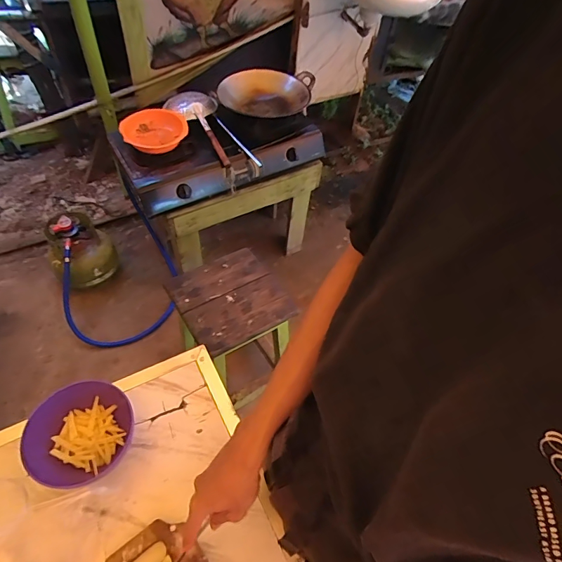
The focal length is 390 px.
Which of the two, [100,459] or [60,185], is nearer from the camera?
[100,459]

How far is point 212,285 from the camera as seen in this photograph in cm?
115.9

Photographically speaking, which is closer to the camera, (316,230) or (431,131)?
(431,131)

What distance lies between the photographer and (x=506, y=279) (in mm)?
212

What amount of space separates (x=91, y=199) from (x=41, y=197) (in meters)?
0.24

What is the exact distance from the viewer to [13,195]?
6.255 feet

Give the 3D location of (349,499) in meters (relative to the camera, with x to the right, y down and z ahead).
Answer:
(0.060, 0.190, 0.341)

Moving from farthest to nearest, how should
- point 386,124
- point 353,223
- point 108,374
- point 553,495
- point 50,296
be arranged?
point 386,124, point 50,296, point 108,374, point 353,223, point 553,495

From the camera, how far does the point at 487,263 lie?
224 mm

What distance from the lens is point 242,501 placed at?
0.43 meters

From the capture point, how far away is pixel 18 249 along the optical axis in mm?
1773

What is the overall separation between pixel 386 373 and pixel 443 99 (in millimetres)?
207

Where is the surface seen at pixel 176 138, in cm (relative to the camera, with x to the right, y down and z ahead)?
(-34.4, -46.9, 129.1)

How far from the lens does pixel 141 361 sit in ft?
5.02

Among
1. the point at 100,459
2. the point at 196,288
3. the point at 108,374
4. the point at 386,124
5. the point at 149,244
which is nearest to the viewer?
the point at 100,459

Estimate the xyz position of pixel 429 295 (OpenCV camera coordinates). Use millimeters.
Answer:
(101, 10, 265)

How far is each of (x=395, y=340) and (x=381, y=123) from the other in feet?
8.85

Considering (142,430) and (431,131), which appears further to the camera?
(142,430)

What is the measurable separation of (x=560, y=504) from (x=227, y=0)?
2.02 metres

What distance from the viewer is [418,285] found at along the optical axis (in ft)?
0.90

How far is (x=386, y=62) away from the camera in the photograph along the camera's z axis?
8.296 ft

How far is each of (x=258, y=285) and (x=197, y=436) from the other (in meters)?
0.58

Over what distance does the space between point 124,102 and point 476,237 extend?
188.8 cm
